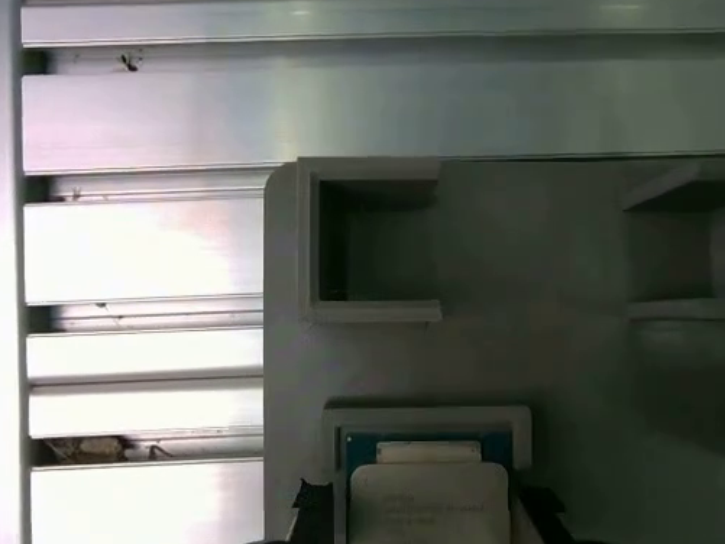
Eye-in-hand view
the tabletop @ (361, 91) camera distance:
0.180 metres.
d(the spot at pixel (78, 298), the spot at pixel (654, 128)):
0.186 metres.
the spot at pixel (654, 128) depth estimate:
0.177 metres.
the spot at pixel (99, 514) depth:
0.173 metres.
